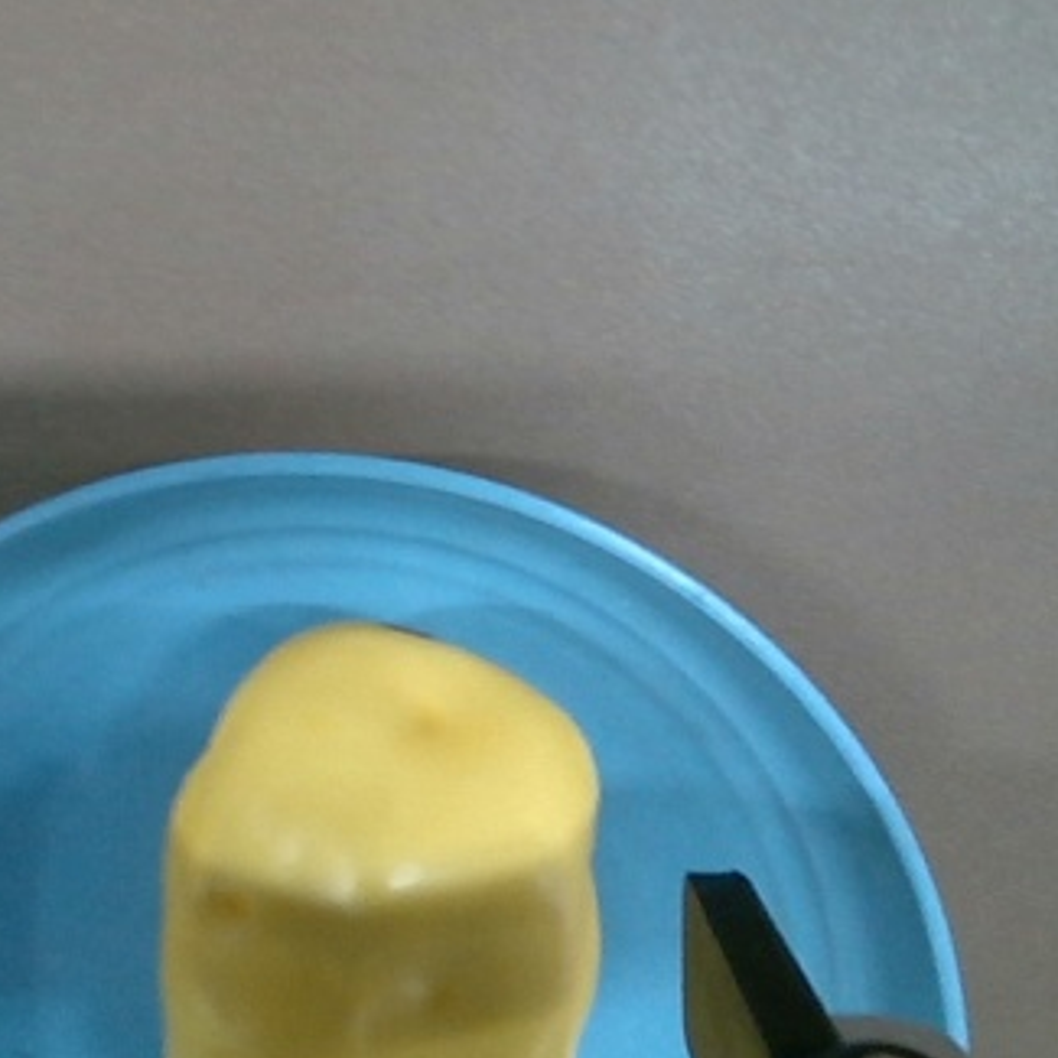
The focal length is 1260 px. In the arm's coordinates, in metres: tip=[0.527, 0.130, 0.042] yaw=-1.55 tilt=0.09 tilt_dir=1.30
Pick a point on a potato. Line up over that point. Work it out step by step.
Potato: at (385, 952)
Where the gripper would land: (319, 926)
Error right in the picture ≈ 0.010 m
Error up in the picture ≈ 0.002 m
Picture right, in the arm's axes = (cos(yaw), sin(yaw)) = (cos(-1.55), sin(-1.55)) = (0.021, -1.000)
Picture up, in the arm's axes = (-sin(yaw), cos(yaw)) = (1.000, 0.021)
Move = error right * picture right + error up * picture up = 0.010 * (0.021, -1.000) + 0.002 * (1.000, 0.021) = (0.002, -0.010) m
Target = tip + move = (0.527, 0.130) + (0.002, -0.010) = (0.529, 0.120) m
Distance to move = sqrt(0.002^2 + (-0.010)^2) = 0.010 m
Lined up already (within 0.02 m)? 0.010 < 0.02, so yes
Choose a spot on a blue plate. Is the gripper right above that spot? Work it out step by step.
Blue plate: at (1, 724)
Where the gripper would land: (319, 926)
Error right in the picture ≈ -0.056 m
Error up in the picture ≈ 0.016 m
Picture right, in the arm's axes = (cos(yaw), sin(yaw)) = (cos(-1.55), sin(-1.55)) = (0.021, -1.000)
Picture up, in the arm's axes = (-sin(yaw), cos(yaw)) = (1.000, 0.021)
Move = error right * picture right + error up * picture up = -0.056 * (0.021, -1.000) + 0.016 * (1.000, 0.021) = (0.015, 0.056) m
Target = tip + move = (0.527, 0.130) + (0.015, 0.056) = (0.542, 0.186) m
Distance to move = sqrt(0.015^2 + 0.056^2) = 0.058 m
Lined up (within 0.02 m)? 0.058 >= 0.02, so no
